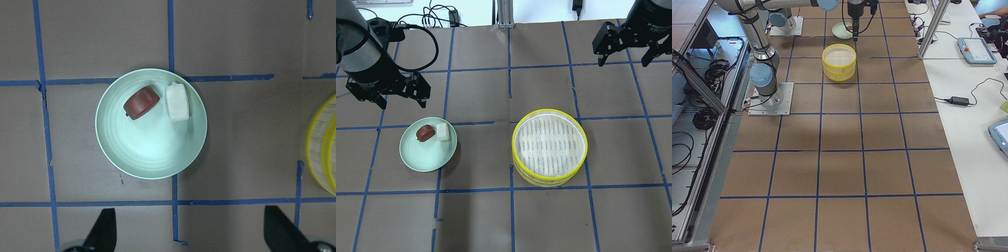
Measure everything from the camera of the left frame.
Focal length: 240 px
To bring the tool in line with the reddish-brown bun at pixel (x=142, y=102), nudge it left.
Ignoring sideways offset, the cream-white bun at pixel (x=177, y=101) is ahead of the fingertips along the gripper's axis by 26 centimeters.
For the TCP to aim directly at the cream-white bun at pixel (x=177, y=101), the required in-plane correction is 0 centimeters left and 7 centimeters up.
